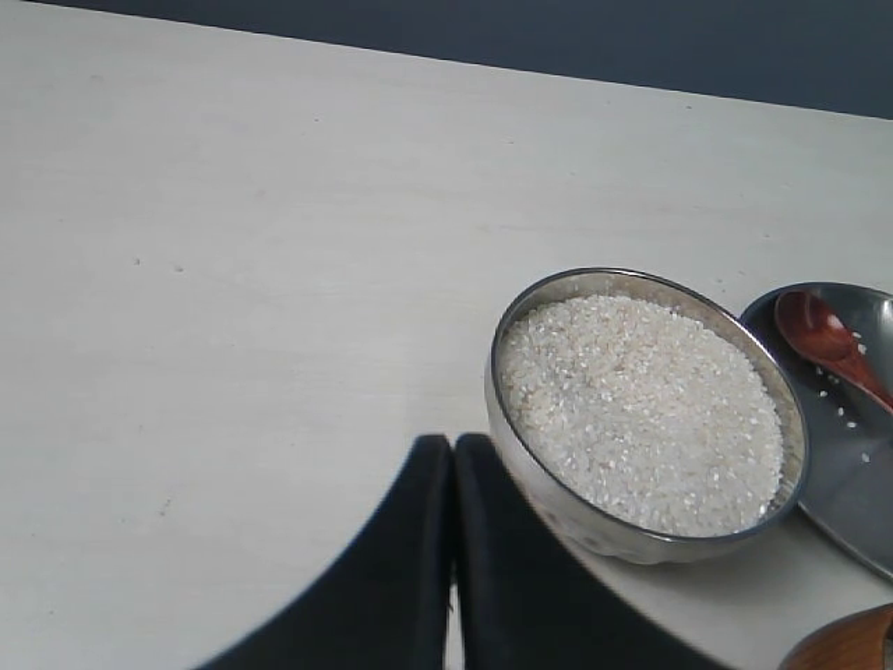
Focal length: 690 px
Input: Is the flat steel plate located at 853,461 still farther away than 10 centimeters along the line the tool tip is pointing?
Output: yes
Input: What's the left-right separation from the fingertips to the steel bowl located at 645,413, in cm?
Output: right 8.4 centimeters
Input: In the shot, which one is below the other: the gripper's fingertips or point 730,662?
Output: point 730,662
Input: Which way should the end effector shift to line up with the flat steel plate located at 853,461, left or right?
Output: right
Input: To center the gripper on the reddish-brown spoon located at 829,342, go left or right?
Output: right
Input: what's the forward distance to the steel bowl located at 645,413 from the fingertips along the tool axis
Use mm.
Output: around 159 millimeters
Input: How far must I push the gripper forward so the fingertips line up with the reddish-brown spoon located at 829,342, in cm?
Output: around 26.4 centimeters
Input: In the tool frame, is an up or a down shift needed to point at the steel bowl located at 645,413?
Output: down
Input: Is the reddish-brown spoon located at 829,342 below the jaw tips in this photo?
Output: no
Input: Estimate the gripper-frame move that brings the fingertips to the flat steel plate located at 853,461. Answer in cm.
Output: right 20.9 centimeters, down 13.0 centimeters, forward 20.5 centimeters
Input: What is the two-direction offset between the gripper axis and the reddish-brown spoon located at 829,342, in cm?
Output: right 21.9 centimeters, down 8.9 centimeters
